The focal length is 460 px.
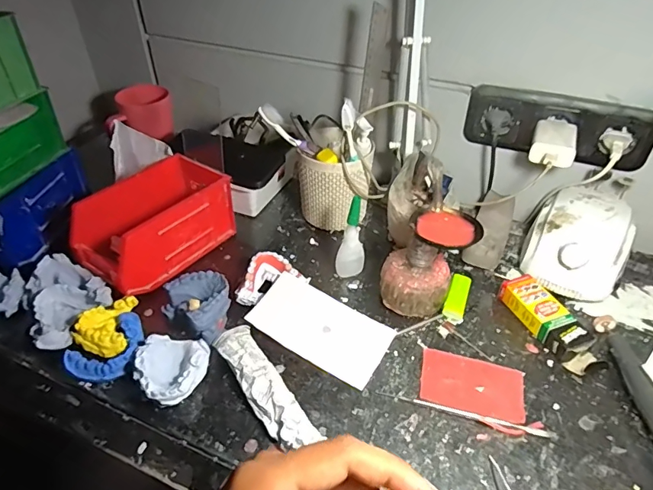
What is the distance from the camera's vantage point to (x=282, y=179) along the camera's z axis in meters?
0.674

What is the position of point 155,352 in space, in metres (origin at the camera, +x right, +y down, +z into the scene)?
(-0.161, 0.100, 0.431)

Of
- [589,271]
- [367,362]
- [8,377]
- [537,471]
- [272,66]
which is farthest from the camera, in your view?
[272,66]

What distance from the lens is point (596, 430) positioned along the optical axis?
403 millimetres

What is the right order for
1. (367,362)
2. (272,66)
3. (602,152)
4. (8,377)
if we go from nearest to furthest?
(367,362), (602,152), (8,377), (272,66)

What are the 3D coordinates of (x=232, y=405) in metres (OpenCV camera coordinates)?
(-0.087, 0.147, 0.420)

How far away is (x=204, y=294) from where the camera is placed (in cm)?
48.9

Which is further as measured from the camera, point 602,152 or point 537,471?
point 602,152

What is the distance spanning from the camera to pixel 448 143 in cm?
70.9

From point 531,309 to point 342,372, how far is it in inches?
8.37

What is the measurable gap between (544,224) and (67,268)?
551 mm

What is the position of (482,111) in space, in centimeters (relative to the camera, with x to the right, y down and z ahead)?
(20.2, -17.3, 58.5)

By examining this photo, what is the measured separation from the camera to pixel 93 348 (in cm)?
44.7

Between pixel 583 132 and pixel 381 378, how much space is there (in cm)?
39.3

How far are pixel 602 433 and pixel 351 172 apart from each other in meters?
0.364

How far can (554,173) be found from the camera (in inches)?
24.17

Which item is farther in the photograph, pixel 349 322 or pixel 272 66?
pixel 272 66

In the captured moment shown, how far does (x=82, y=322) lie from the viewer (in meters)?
0.456

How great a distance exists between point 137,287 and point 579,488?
18.05 inches

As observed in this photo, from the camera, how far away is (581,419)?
41.2 centimetres

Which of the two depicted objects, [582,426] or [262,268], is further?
[262,268]

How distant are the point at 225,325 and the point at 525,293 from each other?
32.7 cm

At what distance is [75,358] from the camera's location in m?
0.430
